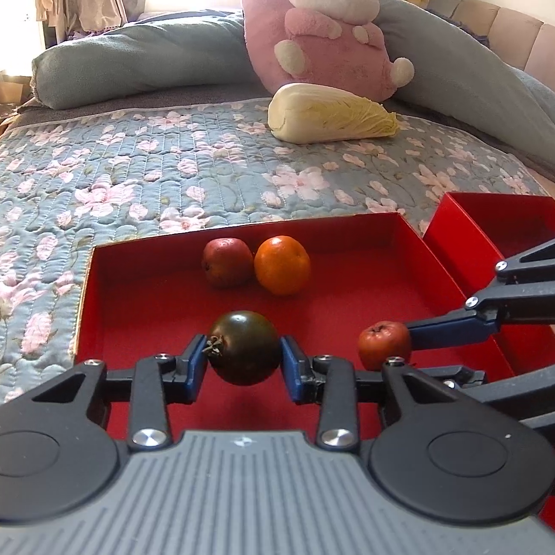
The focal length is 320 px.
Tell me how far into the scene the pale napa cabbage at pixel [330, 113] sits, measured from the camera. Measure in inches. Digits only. 14.2
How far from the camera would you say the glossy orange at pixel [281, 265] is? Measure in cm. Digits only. 19.6
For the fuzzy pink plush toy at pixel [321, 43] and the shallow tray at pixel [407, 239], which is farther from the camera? fuzzy pink plush toy
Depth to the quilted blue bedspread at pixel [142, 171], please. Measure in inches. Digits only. 12.8
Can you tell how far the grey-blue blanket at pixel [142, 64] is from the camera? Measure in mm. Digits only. 486
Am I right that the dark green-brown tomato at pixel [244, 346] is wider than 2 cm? Yep.
